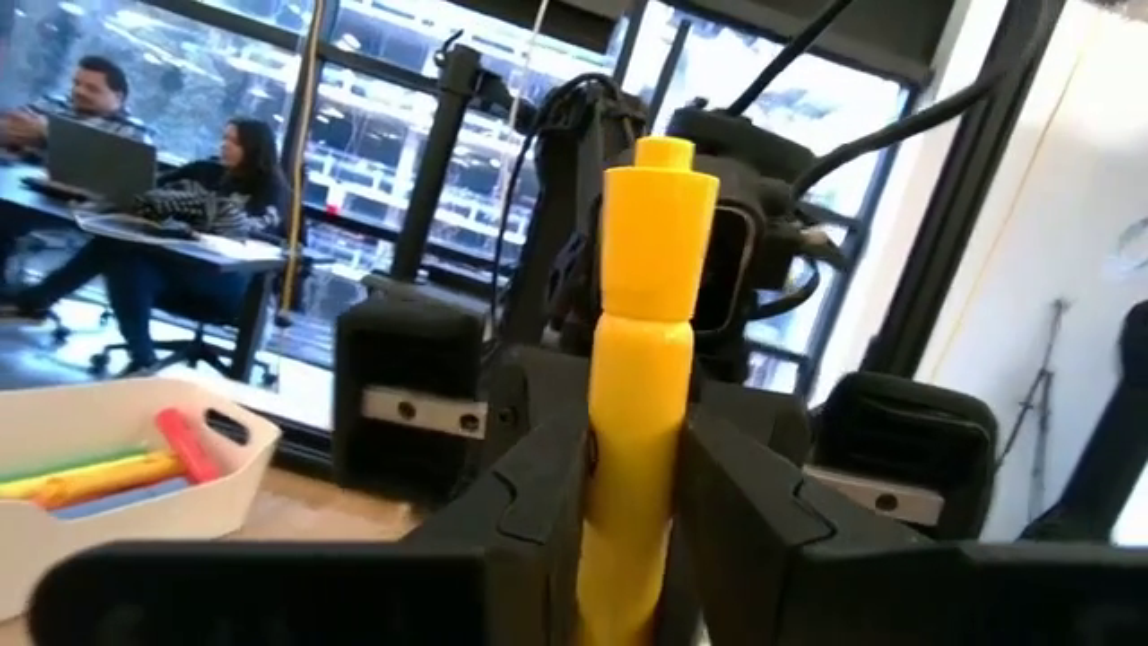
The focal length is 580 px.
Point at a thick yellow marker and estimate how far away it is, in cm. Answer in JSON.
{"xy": [659, 198], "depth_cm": 8.8}
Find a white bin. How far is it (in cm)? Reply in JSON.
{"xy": [69, 422], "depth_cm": 43.3}
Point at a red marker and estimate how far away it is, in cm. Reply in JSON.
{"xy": [173, 424], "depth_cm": 48.5}
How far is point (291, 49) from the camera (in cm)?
287.0
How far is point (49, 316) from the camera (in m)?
2.28
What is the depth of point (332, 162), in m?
3.03
